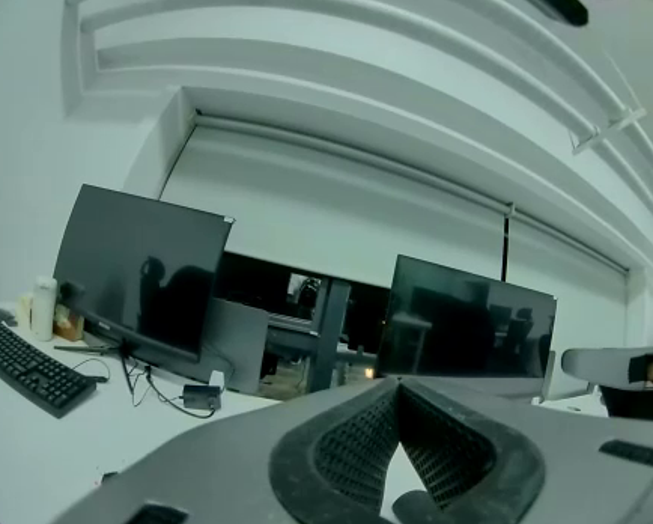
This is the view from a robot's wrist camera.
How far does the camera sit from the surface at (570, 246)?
96.5 centimetres.
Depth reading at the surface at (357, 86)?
85.0 centimetres.
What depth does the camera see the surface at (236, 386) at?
59.3 centimetres.
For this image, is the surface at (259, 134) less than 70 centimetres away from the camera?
No.
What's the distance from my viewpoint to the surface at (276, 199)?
97.5 centimetres.
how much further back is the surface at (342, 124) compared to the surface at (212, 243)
32.9 centimetres.
